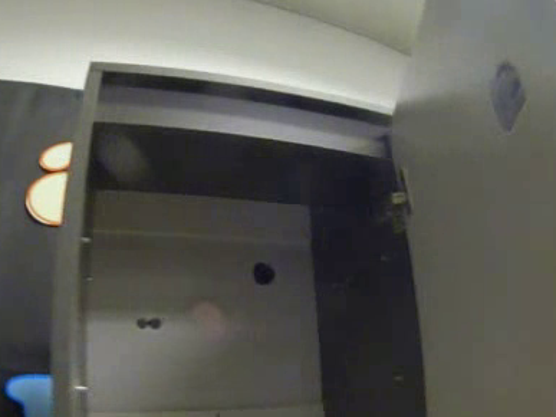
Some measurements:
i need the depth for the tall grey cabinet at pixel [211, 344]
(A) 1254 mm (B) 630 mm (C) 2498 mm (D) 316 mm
B
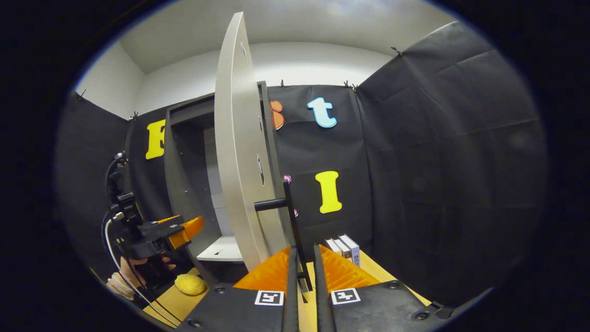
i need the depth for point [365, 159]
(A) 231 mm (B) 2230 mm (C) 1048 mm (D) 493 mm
C
